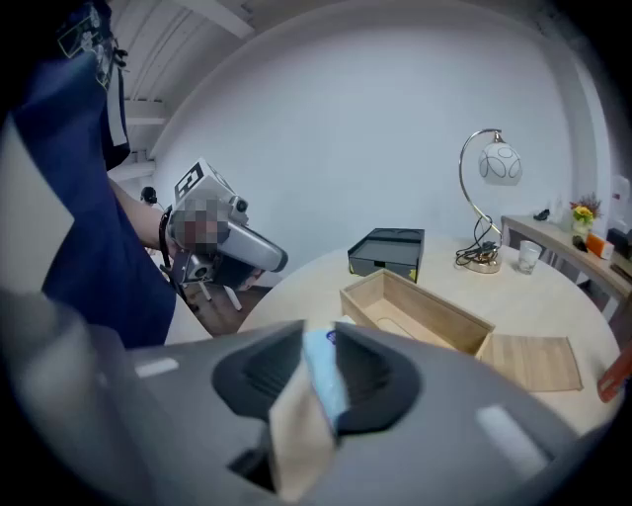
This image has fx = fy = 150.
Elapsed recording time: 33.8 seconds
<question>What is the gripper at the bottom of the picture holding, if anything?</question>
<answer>It is holding a soft, cloth-like item in light blue and beige between its jaws.</answer>
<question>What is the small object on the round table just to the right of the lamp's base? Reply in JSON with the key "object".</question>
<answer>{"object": "cup"}</answer>
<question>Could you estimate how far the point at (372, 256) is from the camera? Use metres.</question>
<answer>Approximately 0.444 m</answer>
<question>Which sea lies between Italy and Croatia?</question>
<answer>The Adriatic Sea lies between Italy and Croatia.</answer>
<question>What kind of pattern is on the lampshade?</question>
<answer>The white lampshade has dark, looping oval outlines on it.</answer>
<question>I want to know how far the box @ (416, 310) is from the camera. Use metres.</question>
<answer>Approximately 0.250 m</answer>
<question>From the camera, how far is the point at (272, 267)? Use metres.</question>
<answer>Approximately 0.135 m</answer>
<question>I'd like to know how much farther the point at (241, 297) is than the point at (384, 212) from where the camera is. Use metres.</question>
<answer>Approximately 0.840 m</answer>
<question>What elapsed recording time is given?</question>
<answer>33.8 seconds</answer>
